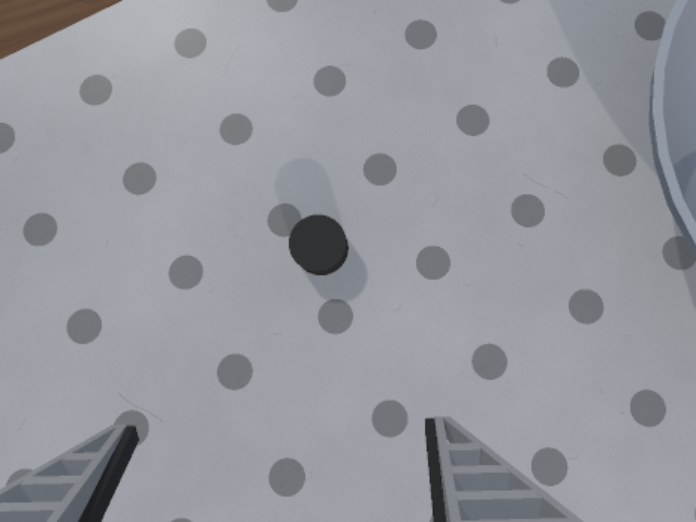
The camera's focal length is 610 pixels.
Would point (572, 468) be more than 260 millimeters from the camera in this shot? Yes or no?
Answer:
no
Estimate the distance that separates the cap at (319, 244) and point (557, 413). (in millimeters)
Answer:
98 millimeters
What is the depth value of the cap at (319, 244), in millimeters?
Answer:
203 millimeters
